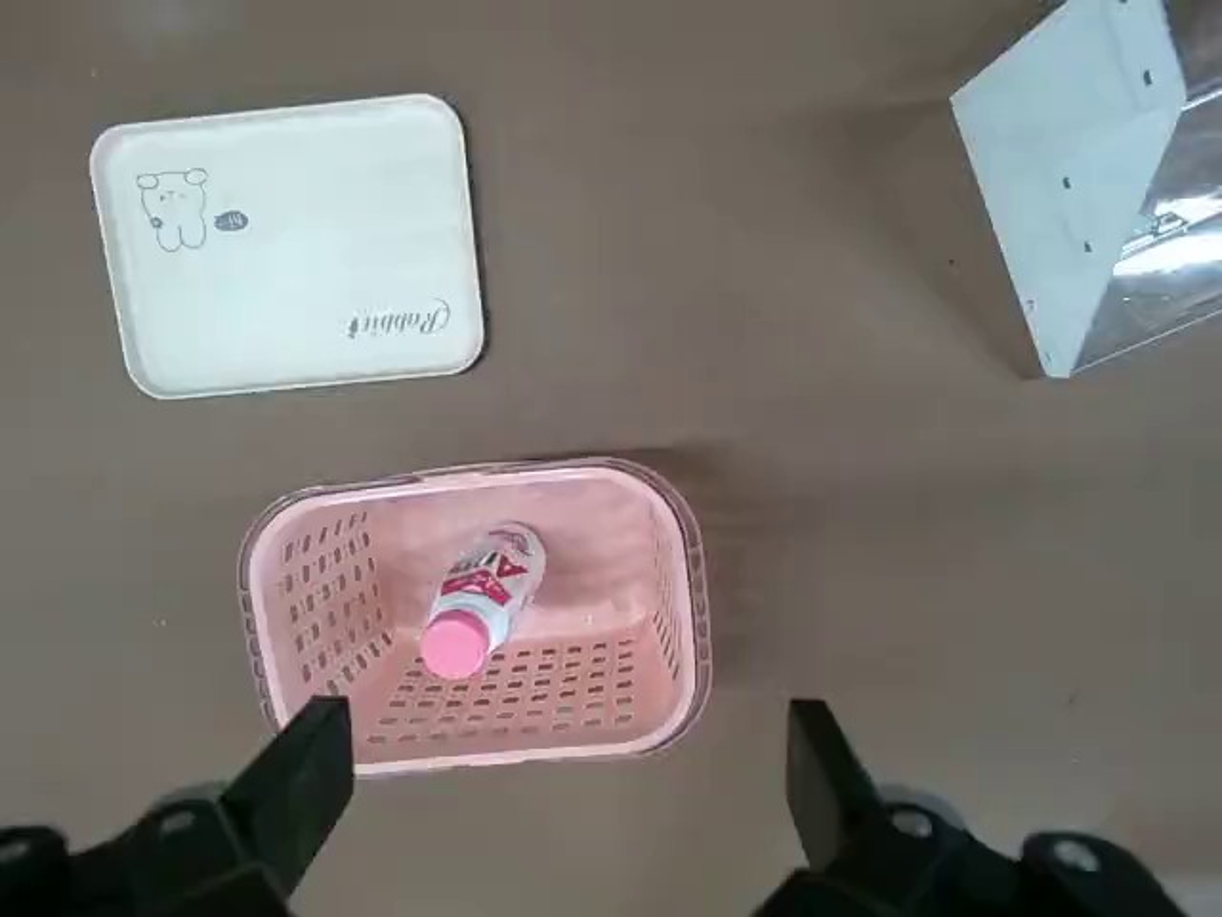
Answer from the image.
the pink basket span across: 20.0 cm.
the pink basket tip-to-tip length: 29.6 cm.
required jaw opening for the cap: 4.1 cm.
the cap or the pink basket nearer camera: The cap.
